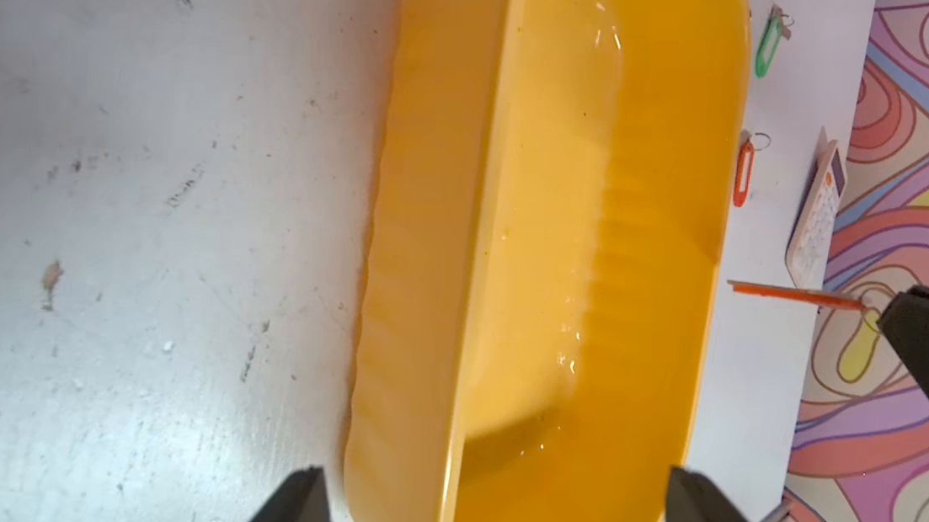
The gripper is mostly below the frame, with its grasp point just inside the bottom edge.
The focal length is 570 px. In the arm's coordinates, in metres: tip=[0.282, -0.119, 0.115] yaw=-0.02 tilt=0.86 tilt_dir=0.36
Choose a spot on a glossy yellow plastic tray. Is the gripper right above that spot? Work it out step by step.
Glossy yellow plastic tray: at (571, 59)
Spot straight below the gripper: (231, 326)
Offset right in the image ≈ 0.160 m
Offset up in the image ≈ 0.074 m
Image right, in the arm's axes = (cos(yaw), sin(yaw)) = (cos(-0.02), sin(-0.02)) = (1.000, -0.020)
Image up, in the arm's axes = (-sin(yaw), cos(yaw)) = (0.020, 1.000)
Move = offset right · image right + offset up · image up = 0.160 · (1.000, -0.020) + 0.074 · (0.020, 1.000) = (0.161, 0.071) m
Goal = tip + move = (0.282, -0.119) + (0.161, 0.071) = (0.443, -0.048) m
Distance to move = √(0.161² + 0.071²) = 0.176 m
Lined up (within 0.02 m)? 0.176 ≥ 0.02, so no
